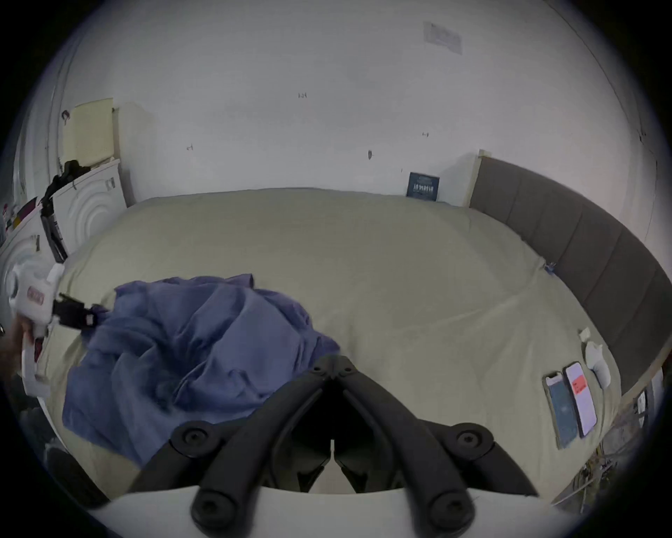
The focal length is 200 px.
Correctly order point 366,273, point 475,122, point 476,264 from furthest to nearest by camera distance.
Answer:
point 475,122
point 476,264
point 366,273

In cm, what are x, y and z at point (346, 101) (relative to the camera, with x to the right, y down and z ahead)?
(4.8, -77.2, 70.0)

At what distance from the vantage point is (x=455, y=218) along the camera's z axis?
0.67m

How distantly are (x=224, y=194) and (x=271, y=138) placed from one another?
1.159 ft

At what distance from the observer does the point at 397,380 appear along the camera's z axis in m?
0.21

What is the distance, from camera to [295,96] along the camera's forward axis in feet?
2.23

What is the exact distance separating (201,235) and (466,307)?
25.47 inches

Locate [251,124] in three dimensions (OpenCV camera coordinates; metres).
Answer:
(-0.414, -0.703, 0.742)

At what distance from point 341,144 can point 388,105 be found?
307mm

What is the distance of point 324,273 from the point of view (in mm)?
363

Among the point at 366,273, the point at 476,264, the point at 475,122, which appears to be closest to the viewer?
the point at 366,273

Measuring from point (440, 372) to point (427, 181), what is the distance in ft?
3.24

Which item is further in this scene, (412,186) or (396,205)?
(412,186)

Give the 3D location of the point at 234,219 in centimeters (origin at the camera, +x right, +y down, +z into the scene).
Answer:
(-32.0, -15.9, 56.4)

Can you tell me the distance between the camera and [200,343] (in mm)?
175

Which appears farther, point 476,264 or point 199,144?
point 199,144

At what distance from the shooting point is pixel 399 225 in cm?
57.4

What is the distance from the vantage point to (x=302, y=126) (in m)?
0.77

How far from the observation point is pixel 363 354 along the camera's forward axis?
237 mm

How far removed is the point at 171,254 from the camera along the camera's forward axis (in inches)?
15.14

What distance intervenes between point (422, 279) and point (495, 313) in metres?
0.16

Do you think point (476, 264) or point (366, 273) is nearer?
point (366, 273)

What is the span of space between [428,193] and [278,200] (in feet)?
2.53
